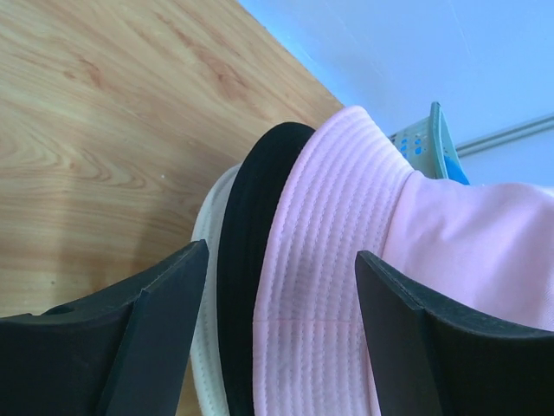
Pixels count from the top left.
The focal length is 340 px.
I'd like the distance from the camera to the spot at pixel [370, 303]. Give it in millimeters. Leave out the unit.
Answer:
120
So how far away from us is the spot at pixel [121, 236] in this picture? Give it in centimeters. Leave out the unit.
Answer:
25.7
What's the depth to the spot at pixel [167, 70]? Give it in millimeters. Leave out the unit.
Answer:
337
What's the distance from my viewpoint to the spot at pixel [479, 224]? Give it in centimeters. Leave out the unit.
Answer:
17.2
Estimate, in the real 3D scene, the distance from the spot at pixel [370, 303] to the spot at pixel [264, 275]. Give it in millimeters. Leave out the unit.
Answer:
65
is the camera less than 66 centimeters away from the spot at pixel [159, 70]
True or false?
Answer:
true
